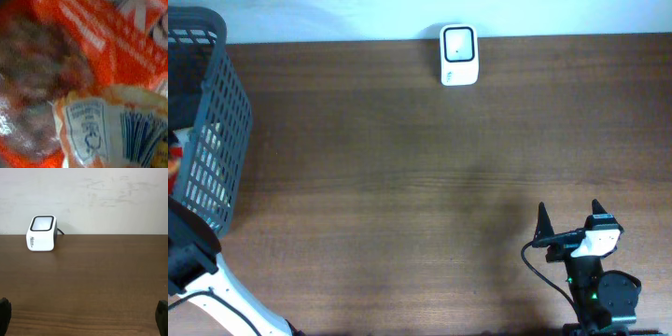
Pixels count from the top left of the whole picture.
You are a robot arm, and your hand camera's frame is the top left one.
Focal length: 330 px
Input: Could you estimate how far the yellow packet at (145, 144) is from the camera?
1) 2.1cm 2) 8.0cm 3) 4.1cm
Output: 2
Input: what is distance of the spot at pixel (134, 26) to the camera
1) 15.6cm 2) 26.6cm
Output: 1
Input: how far apart the yellow packet at (145, 144) and the spot at pixel (158, 69)
1) 8.3cm 2) 1.7cm 3) 18.1cm 4) 3.8cm
Output: 1
